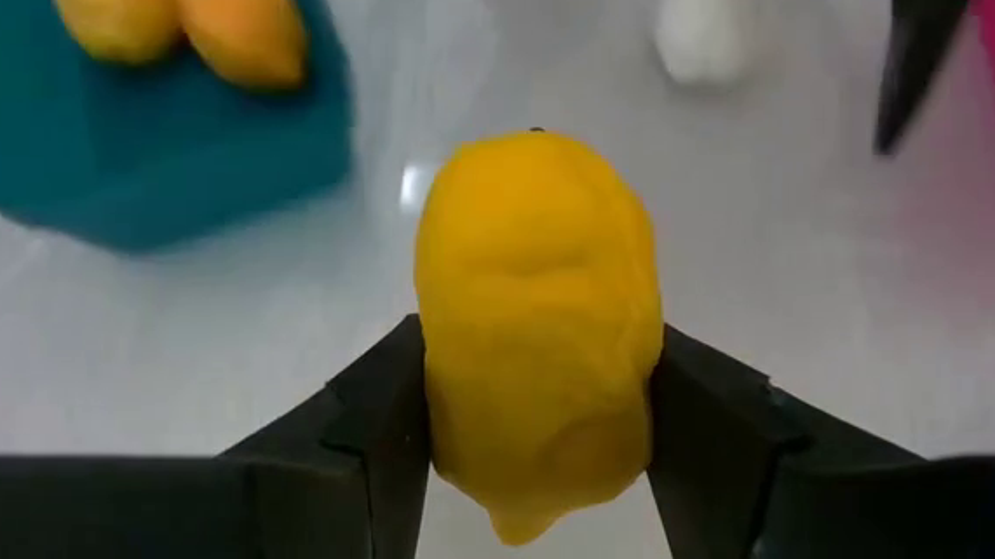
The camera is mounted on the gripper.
Could you tell me how long the yellow lemon at (535, 274) is in the real world? A rough figure will do. Don't use digits. -> Six centimetres.
Am I right that the yellow lemon at (535, 274) is wider than 2 centimetres? -> Yes.
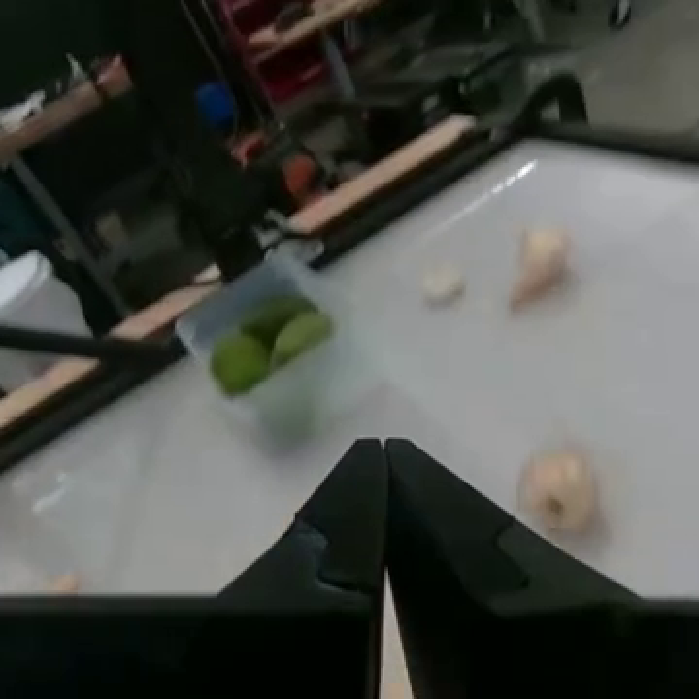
Am I right that the garlic at (556, 482) is wider than 5 centimetres? -> No.
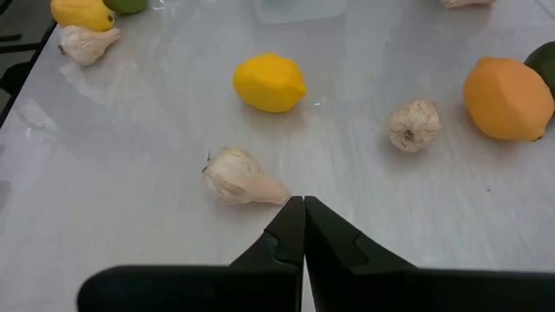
Am I right that the lemon at (269, 85) is wider than 4 centimetres? -> Yes.
